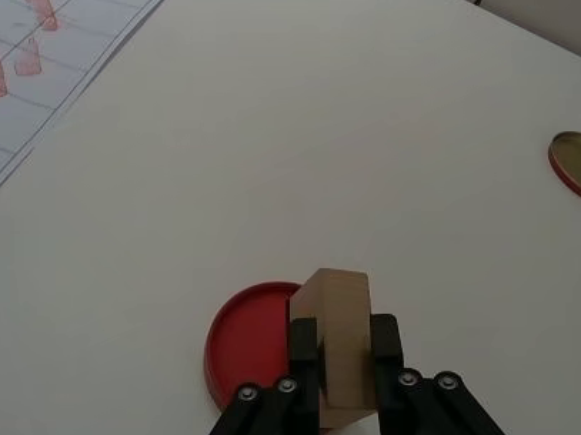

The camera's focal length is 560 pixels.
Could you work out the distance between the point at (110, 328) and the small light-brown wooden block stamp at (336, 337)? 9.3 centimeters
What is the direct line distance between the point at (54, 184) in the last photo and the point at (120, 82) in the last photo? 7.5 centimeters
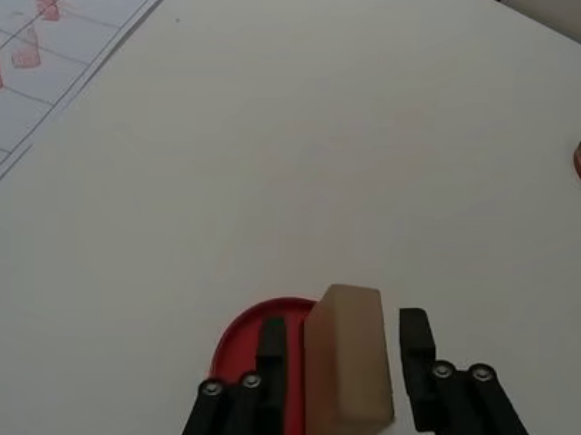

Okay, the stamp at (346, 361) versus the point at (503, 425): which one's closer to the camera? the point at (503, 425)
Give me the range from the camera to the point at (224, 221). 24.6 centimeters
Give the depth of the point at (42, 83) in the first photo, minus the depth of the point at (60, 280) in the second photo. 7.2 centimeters
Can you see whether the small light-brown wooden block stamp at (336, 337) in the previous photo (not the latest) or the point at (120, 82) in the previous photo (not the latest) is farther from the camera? the point at (120, 82) in the previous photo (not the latest)
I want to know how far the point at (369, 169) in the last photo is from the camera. 28.7 centimeters
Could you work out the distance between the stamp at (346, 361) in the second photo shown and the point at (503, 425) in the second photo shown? 5.1 centimeters
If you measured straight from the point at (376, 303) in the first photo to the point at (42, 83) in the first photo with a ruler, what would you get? 19.5 centimeters
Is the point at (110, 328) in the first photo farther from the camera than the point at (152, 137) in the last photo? nope
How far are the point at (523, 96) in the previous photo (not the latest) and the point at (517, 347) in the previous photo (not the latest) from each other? 20.8 centimeters
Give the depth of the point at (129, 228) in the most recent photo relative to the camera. 23.1 centimeters
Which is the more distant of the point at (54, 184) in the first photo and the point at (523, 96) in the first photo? the point at (523, 96) in the first photo
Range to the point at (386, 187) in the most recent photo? 28.2 centimeters
